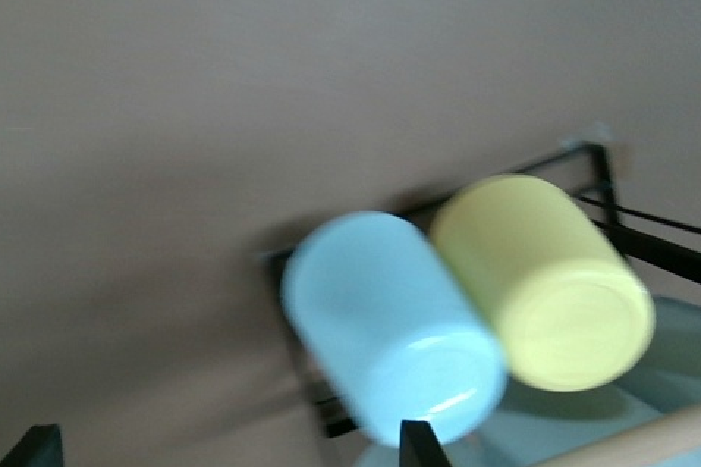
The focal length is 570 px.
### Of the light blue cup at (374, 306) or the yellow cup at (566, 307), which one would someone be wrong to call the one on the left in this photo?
the yellow cup

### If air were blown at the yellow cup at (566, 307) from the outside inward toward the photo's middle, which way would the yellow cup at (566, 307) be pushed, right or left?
left

